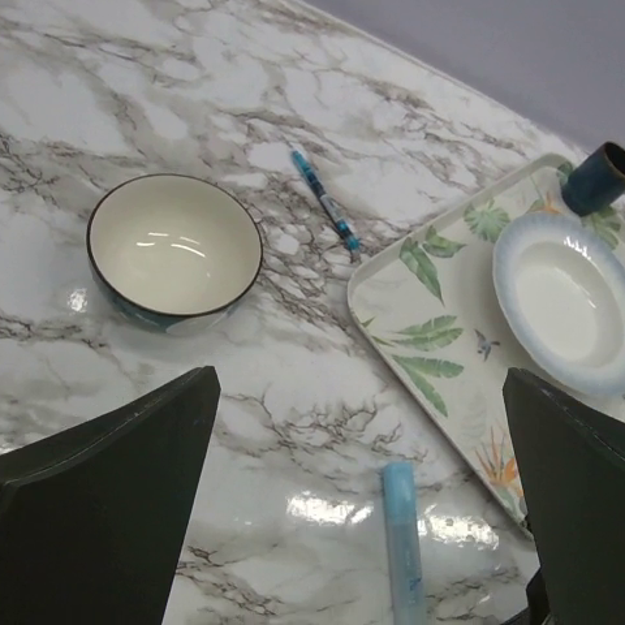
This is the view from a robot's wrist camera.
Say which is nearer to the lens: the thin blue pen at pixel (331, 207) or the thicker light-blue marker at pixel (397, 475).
The thicker light-blue marker
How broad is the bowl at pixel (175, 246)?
4 inches
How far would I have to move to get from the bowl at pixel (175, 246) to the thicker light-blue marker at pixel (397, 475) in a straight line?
9 inches
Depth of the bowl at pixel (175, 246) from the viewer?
15 inches
